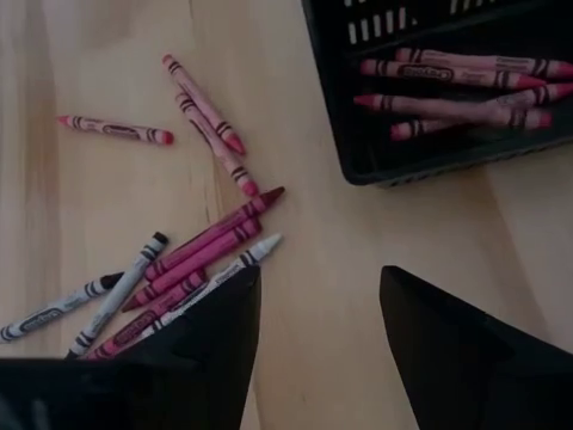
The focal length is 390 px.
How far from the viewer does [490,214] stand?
0.610 feet

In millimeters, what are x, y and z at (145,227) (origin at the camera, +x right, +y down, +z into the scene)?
(-85, 8, 231)

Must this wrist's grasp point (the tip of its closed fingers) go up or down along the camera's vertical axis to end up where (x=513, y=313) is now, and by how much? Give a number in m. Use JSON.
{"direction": "down", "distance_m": 0.024}

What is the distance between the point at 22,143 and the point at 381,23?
255 millimetres

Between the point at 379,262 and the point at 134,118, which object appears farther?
the point at 134,118

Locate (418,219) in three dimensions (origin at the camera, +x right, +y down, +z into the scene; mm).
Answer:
(66, 2, 194)

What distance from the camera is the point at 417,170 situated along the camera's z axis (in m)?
0.148

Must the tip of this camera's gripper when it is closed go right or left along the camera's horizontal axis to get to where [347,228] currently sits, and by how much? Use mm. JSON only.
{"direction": "right", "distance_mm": 21}

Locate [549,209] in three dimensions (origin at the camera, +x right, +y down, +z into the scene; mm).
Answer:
(124, -3, 180)

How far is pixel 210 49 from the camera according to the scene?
0.255 m

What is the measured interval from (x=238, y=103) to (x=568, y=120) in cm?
17.7

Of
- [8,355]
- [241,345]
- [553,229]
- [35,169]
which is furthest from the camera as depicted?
[35,169]

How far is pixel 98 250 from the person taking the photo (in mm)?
236

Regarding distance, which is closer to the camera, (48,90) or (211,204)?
(211,204)

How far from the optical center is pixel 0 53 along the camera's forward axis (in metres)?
0.308

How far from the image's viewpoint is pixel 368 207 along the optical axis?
20.2 cm

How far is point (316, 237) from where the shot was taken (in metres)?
0.204

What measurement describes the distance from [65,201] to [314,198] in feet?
0.542

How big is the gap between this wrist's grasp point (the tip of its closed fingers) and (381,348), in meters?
0.091

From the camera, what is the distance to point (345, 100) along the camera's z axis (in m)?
0.192

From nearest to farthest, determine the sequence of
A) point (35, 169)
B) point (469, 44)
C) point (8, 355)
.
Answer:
point (469, 44), point (8, 355), point (35, 169)

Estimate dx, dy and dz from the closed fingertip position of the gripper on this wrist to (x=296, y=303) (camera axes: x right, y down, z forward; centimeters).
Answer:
(-0.6, 2.5, 8.8)

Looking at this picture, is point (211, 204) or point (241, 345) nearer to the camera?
point (241, 345)

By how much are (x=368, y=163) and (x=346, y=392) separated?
0.113m

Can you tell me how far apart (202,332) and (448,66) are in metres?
0.196

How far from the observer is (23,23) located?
0.311m

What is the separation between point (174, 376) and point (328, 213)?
0.166 meters
